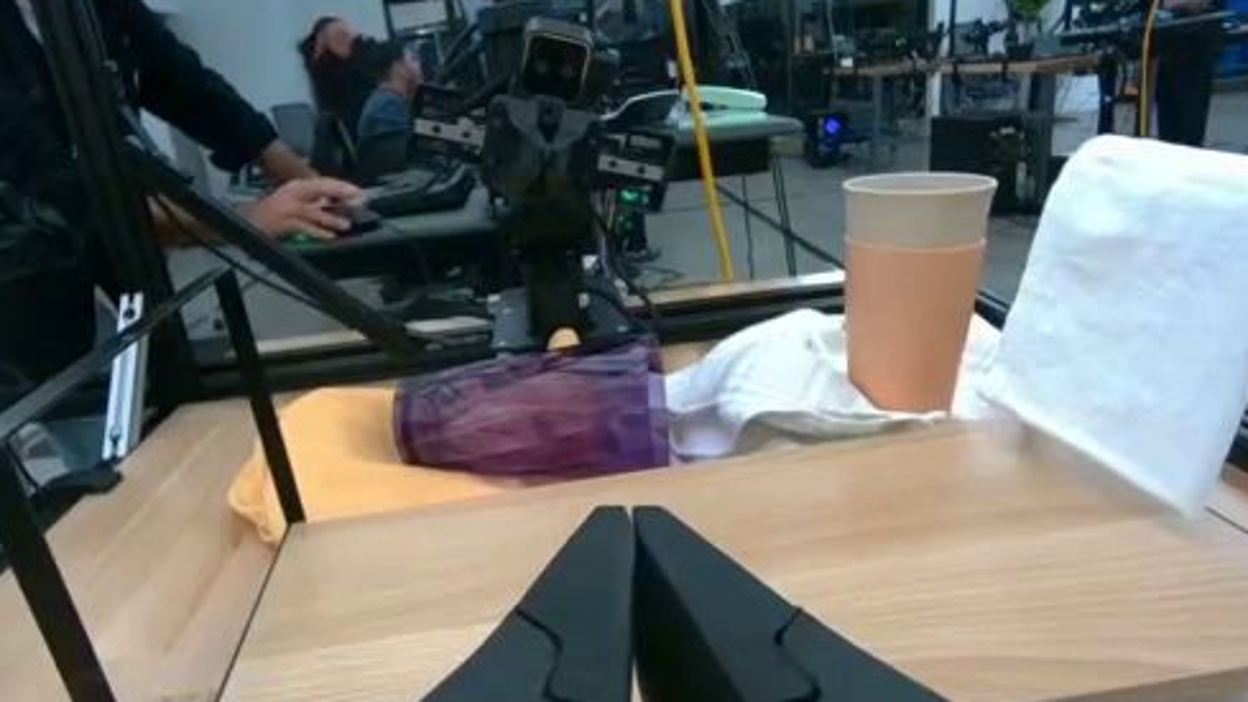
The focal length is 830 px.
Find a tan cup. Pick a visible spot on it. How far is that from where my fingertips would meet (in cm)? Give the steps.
Where the fingertips would meet: at (640, 538), depth ≈ 10.9 cm
Tan cup: at (914, 213), depth ≈ 45.0 cm
Forward = object depth - fingertip depth = 45.0 - 10.9 = 34.1 cm
Right of the fingertips ≈ 18.2 cm
Down from the fingertips ≈ -11.9 cm
Straight-line distance = √(forward² + right² + down²) = √(34.1² + 18.2² + (-11.9)²) = 40.4 cm
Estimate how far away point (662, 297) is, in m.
0.853
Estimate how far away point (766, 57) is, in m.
5.365
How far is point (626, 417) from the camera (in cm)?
50.5
